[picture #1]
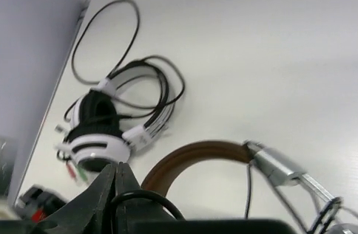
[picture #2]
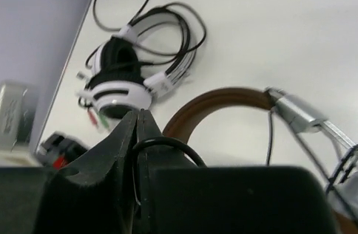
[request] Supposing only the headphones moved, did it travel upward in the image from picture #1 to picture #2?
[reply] Yes
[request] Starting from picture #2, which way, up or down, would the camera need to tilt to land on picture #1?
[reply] Up
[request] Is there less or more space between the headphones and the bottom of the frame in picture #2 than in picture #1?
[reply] More
